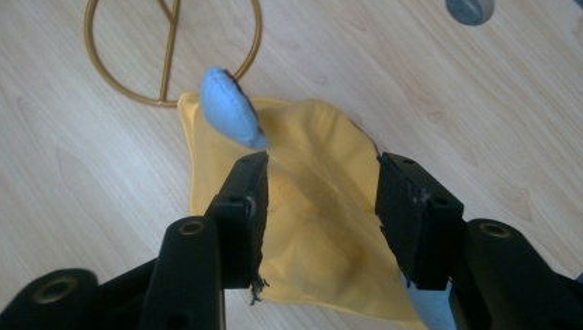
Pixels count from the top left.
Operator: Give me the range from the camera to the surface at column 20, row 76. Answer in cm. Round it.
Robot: 27 cm
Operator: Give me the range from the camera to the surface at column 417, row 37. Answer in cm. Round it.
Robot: 29 cm
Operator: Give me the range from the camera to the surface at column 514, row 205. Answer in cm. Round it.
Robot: 27 cm
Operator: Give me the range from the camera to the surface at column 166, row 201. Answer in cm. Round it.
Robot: 26 cm
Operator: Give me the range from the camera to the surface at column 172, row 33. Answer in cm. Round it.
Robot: 28 cm
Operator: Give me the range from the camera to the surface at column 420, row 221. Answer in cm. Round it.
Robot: 7 cm
